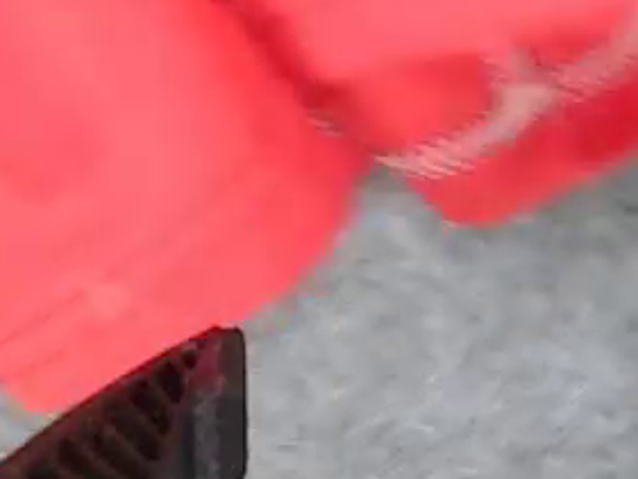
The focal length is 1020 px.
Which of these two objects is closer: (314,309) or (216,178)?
(216,178)

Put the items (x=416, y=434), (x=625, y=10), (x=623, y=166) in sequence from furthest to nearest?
(x=416, y=434), (x=623, y=166), (x=625, y=10)

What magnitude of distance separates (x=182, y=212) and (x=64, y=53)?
0.104 feet

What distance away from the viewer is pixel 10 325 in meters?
0.187

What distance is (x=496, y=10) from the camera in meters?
0.153

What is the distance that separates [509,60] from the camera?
0.517ft

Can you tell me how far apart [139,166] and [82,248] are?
0.020 metres

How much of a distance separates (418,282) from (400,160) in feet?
0.092

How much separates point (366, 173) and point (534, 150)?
0.030 meters

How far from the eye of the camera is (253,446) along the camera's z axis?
0.204 m

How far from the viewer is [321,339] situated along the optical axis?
0.193m

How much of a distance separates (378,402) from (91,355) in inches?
2.17

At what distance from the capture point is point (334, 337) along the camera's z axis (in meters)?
0.193

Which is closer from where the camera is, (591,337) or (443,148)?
(443,148)

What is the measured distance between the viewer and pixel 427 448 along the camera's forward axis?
20.4 centimetres

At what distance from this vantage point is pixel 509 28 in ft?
0.508

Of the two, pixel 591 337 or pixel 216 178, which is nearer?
pixel 216 178

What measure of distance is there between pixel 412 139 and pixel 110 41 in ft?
0.167

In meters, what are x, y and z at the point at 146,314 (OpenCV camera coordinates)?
(-0.030, 0.013, 0.181)

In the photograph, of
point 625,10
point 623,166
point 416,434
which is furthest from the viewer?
point 416,434

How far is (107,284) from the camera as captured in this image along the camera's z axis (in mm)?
180

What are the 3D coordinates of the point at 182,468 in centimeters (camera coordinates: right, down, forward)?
(-1.5, 2.5, 11.5)

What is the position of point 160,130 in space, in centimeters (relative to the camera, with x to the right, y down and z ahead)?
(-2.6, -1.8, 16.5)
